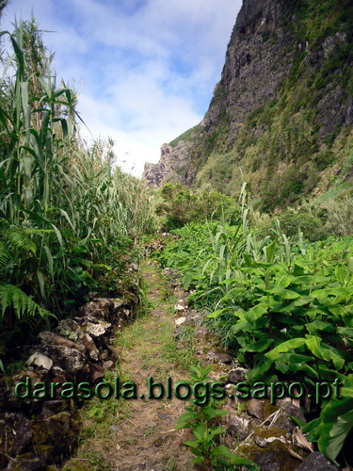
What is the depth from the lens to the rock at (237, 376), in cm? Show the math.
Edges: (227, 376), (246, 376)
True size across the line of sight ≈ 19.2 cm
Apparent size = 246 − 227 = 19 px
Focal length ≈ 380 px
Depth = focal length × true size / apparent size = 380 × 19.2 / 19 = 384.0 cm
